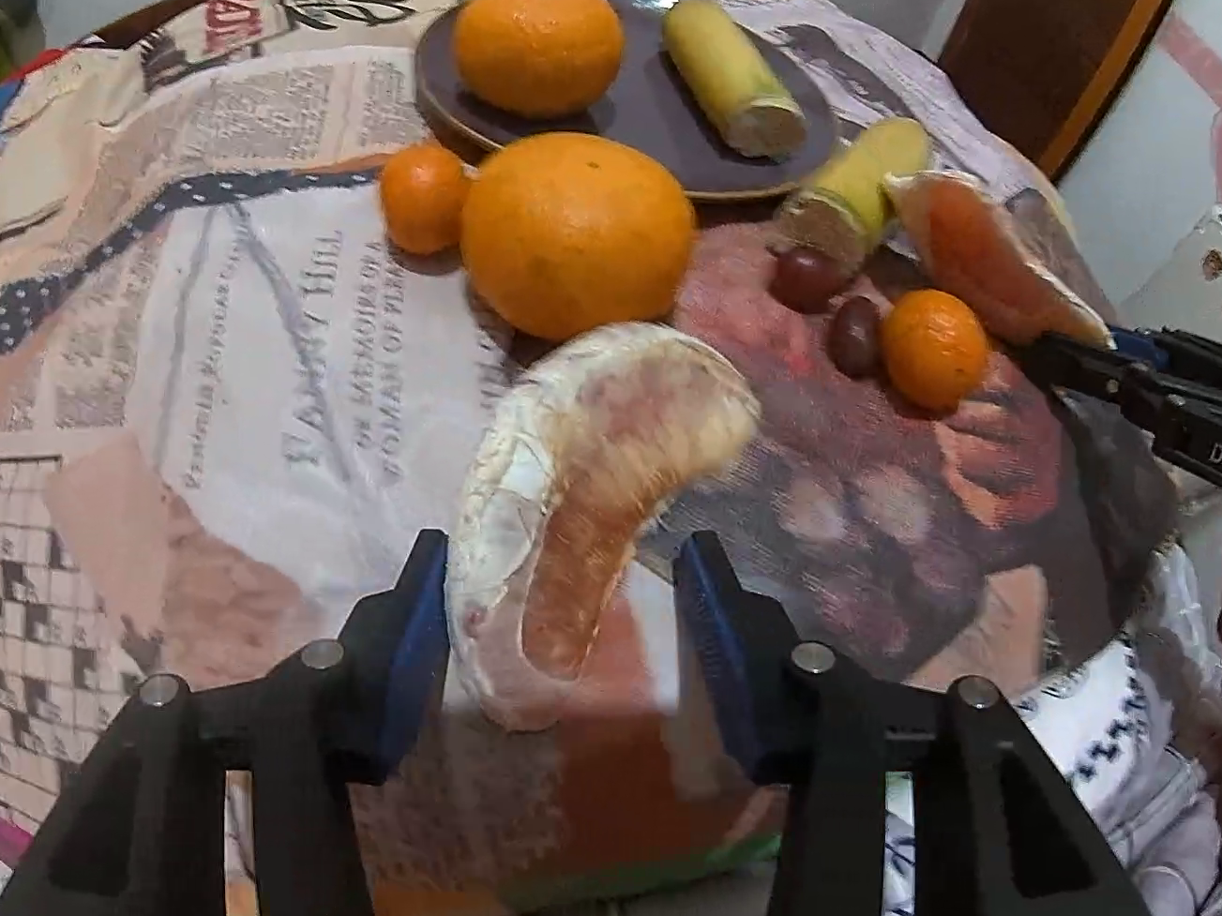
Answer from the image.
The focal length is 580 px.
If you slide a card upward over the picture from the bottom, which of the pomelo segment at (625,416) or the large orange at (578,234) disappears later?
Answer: the large orange
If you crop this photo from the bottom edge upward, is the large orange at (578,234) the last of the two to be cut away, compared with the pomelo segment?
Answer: yes
